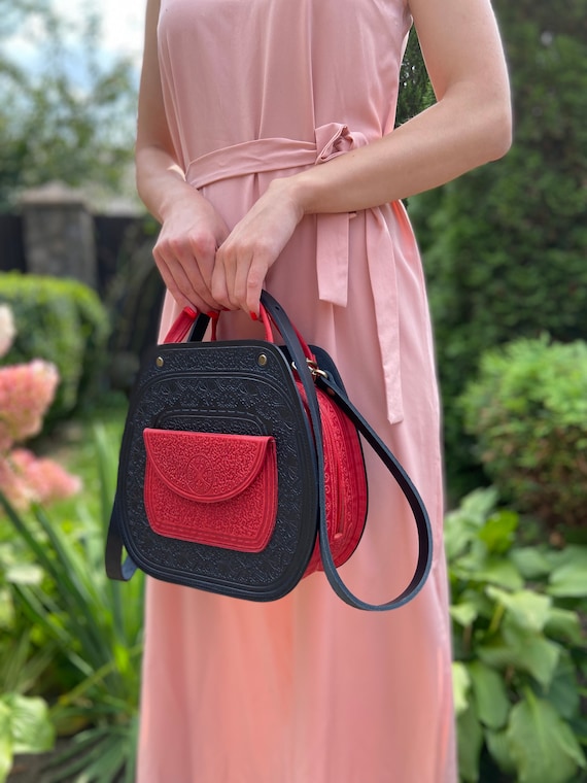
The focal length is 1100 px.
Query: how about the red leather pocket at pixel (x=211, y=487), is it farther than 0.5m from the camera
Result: yep
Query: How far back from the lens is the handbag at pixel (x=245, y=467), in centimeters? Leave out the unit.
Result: 101.0
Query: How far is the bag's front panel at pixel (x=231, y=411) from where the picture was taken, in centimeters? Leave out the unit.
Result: 103.1
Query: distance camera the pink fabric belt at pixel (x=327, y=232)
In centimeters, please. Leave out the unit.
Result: 109.3
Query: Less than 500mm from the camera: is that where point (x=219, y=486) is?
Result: nope
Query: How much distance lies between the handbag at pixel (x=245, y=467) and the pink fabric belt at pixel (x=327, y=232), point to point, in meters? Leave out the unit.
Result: 0.255
